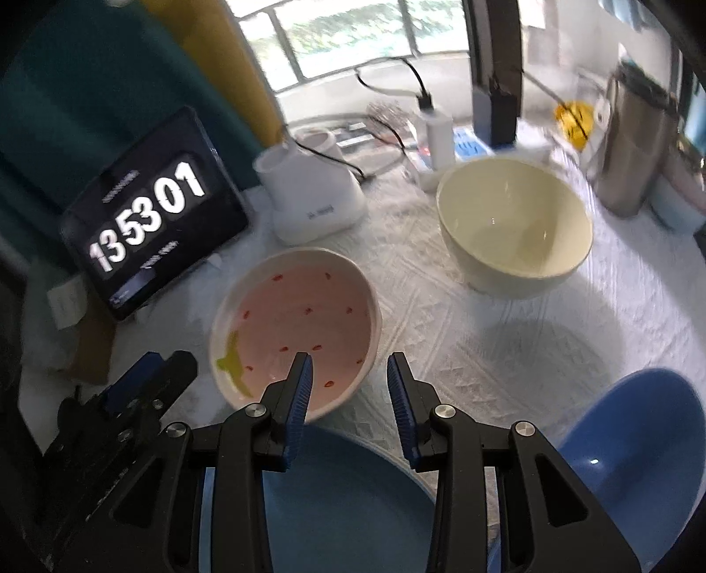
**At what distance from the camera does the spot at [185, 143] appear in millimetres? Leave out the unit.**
225

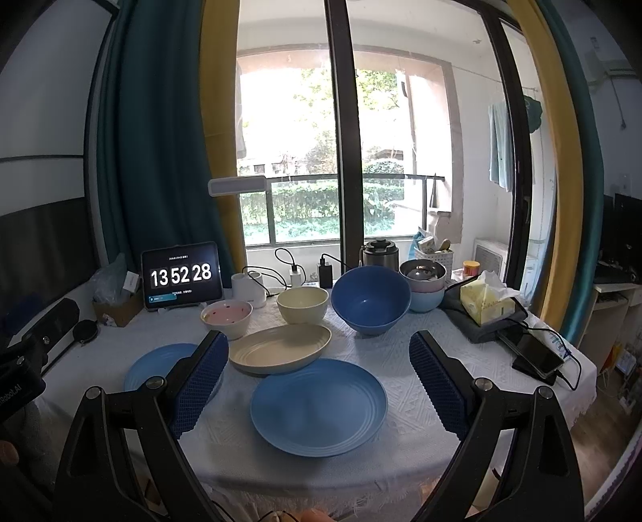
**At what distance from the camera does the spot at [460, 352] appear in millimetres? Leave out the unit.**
392

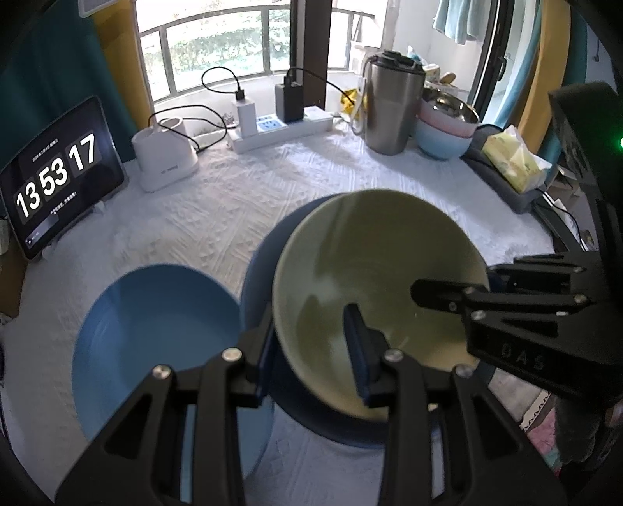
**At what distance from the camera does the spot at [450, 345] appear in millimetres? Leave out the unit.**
112

